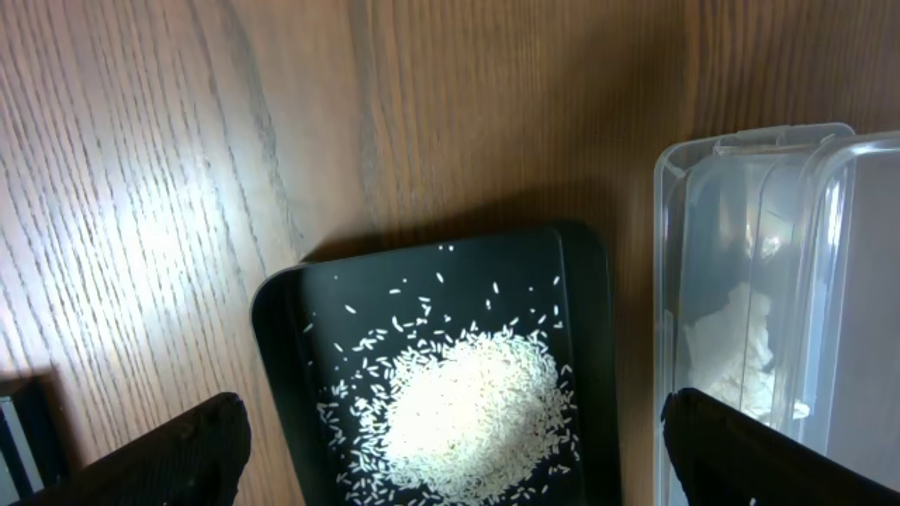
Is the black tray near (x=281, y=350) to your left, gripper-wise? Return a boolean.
true
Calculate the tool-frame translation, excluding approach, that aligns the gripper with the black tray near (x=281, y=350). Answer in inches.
3.8 inches to the left and 3.6 inches down
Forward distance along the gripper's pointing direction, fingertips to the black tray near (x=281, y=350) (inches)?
5.3 inches
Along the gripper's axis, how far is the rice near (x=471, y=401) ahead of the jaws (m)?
0.154 meters
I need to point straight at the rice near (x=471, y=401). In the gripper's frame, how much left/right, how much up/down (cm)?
1.2 centimeters to the right and 14.5 centimeters down
